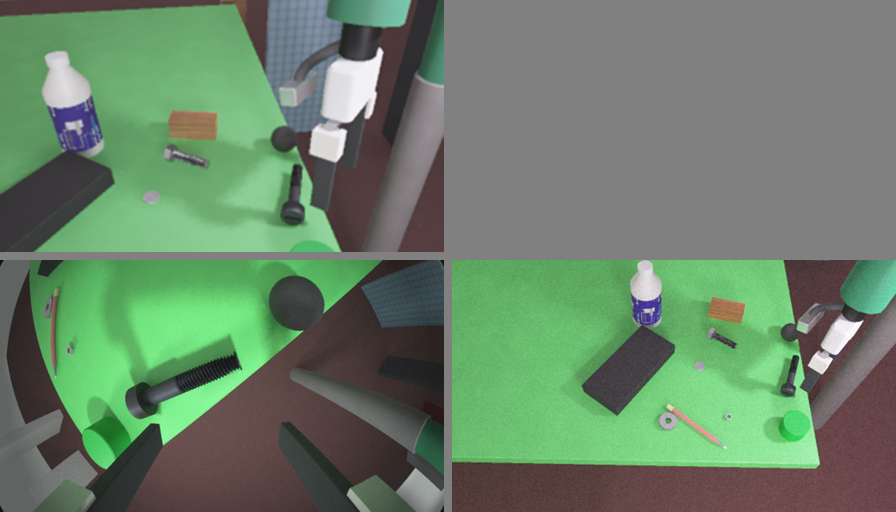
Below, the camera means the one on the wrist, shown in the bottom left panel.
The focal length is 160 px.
Q1. Give me the side offset to the nut, measured from the fingertips.
A1. 0.192 m left

Q2. The gripper should point straight at the pen. How far must it move in each in-plane direction?
A2. 0.255 m left; 0.117 m up

Q3. The nut — how far ahead of the fingertips along the approach axis?
A3. Approx. 0.030 m

Q4. how far is the pen in front of gripper along the direction its pointing
A4. Approx. 0.033 m

